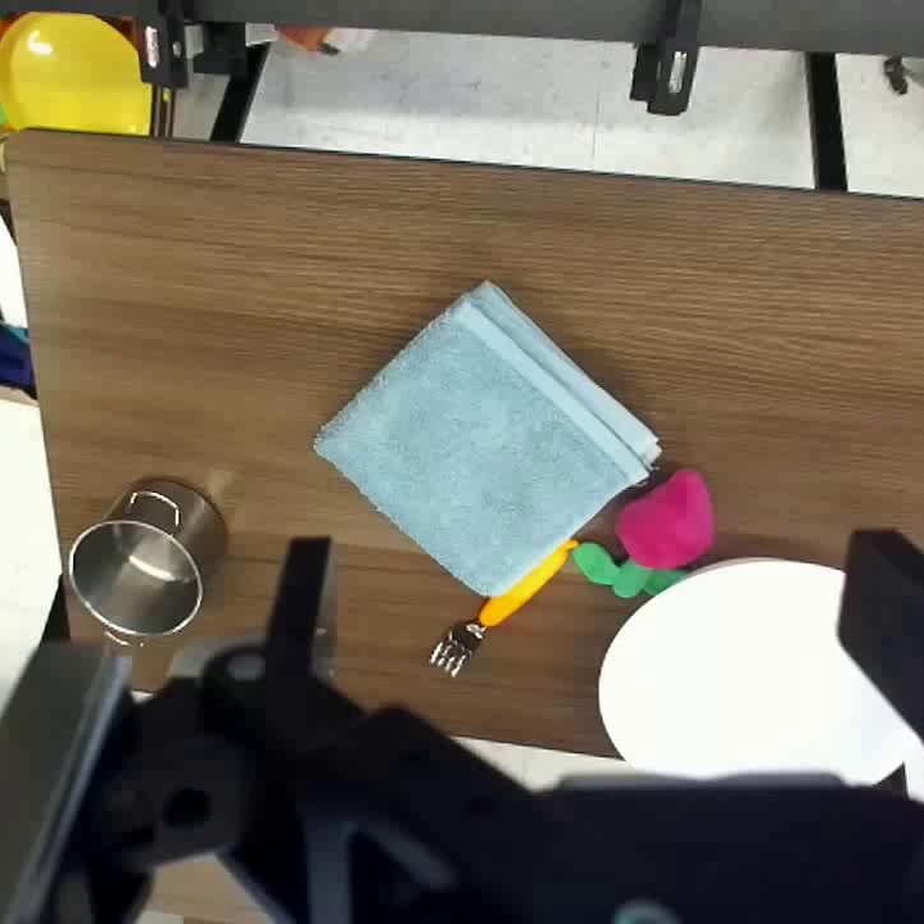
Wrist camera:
Q: Is the blue towel small enough across to fit a 0.3 m opening? Reply YES or NO.
A: YES
Q: Looking at this photo, is the fork at (456,650) or the blue towel farther from where the picture was taken?
A: fork
